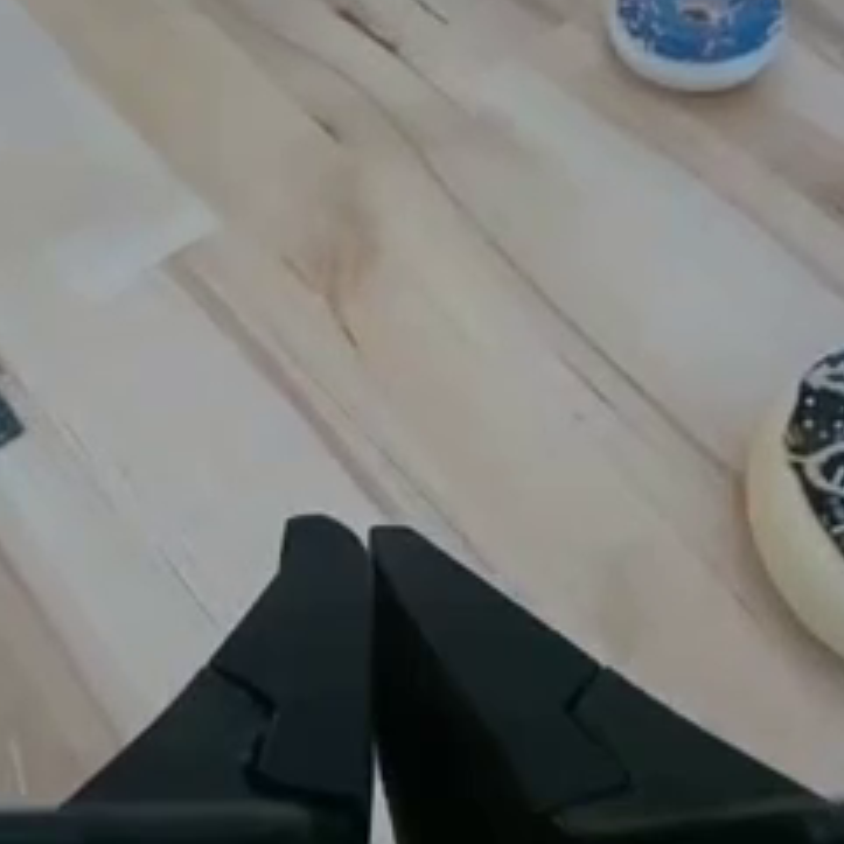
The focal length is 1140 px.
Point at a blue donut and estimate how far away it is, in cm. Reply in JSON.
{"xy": [698, 1], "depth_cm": 33.2}
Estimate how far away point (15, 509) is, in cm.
27.3
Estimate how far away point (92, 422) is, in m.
0.285
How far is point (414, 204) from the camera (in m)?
0.315
